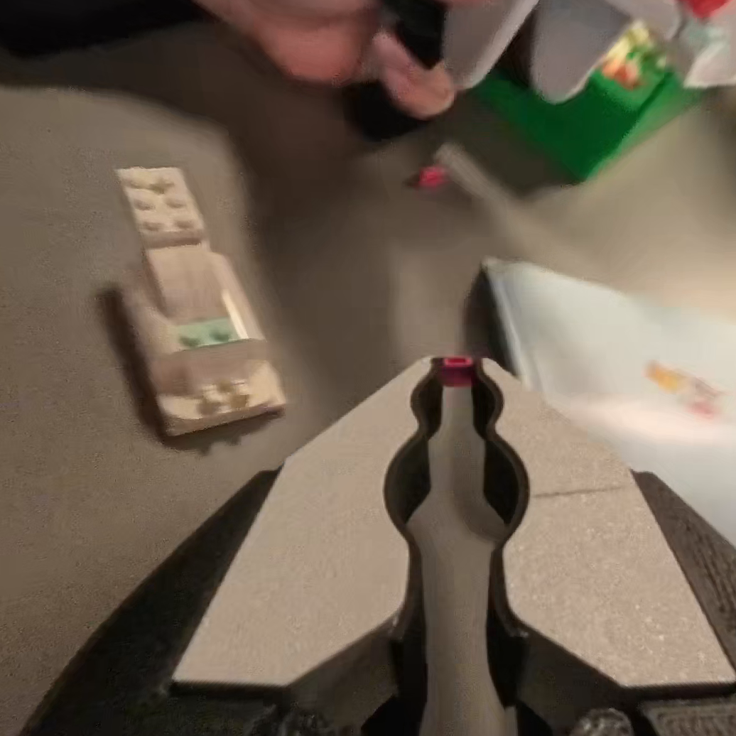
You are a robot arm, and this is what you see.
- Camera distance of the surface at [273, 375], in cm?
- Somewhere near 17.6cm.
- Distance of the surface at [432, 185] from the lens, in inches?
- It's roughly 10.1in from the lens.
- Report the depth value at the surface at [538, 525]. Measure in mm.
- That's 80mm.
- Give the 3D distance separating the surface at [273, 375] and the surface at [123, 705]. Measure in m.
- Best guess: 0.117m.
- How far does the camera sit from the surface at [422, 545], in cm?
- Its depth is about 16.2cm.
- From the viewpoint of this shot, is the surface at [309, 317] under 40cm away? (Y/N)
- Y
